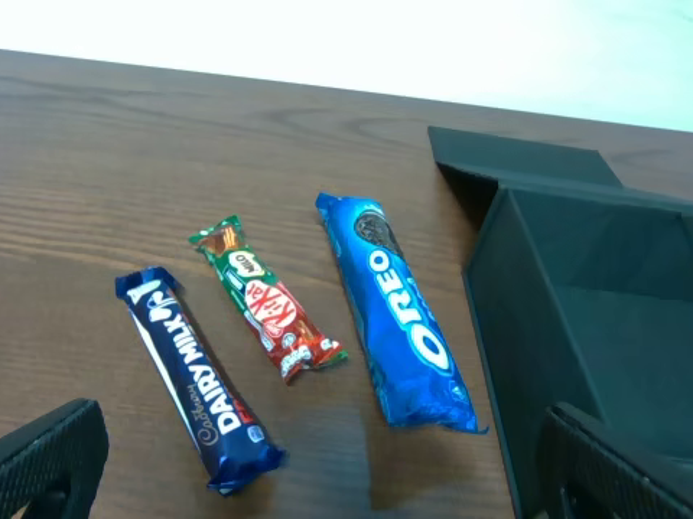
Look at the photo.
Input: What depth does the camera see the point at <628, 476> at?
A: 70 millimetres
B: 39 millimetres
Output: A
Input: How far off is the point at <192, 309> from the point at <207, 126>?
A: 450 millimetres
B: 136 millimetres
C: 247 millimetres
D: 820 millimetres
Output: C
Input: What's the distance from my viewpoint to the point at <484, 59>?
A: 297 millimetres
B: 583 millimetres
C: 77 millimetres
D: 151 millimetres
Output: B
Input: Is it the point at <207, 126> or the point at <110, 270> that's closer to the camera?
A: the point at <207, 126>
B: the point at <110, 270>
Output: B
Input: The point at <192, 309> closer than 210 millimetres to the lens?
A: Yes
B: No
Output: B
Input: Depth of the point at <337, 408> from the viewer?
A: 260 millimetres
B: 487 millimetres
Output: A
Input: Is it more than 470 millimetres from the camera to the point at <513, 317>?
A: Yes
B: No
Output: B
